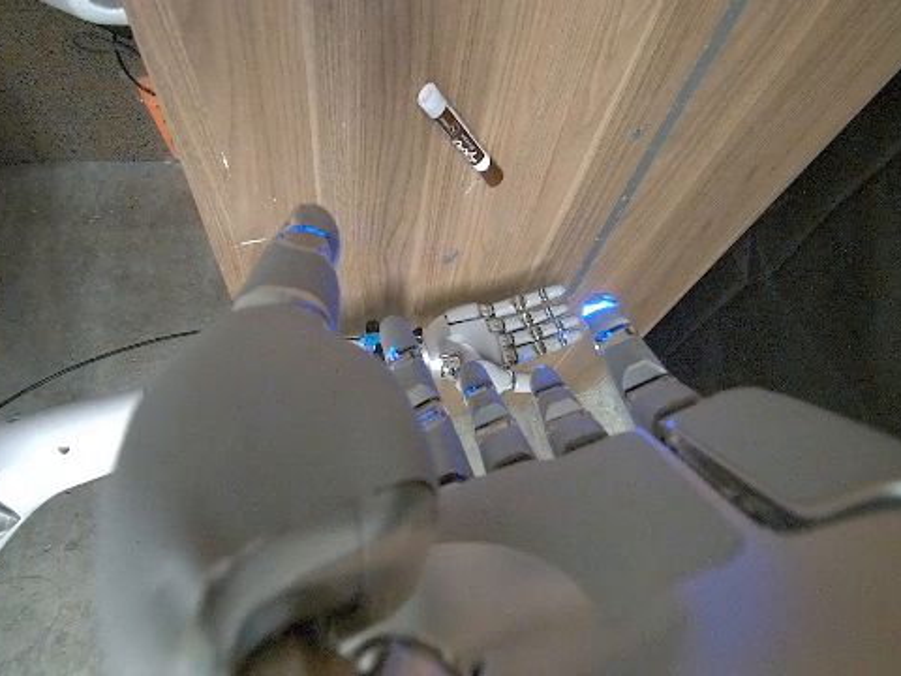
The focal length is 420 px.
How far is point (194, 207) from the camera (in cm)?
118.6
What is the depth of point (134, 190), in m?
1.185
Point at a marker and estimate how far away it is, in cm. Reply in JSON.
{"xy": [432, 102], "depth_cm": 34.5}
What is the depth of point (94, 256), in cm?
105.2
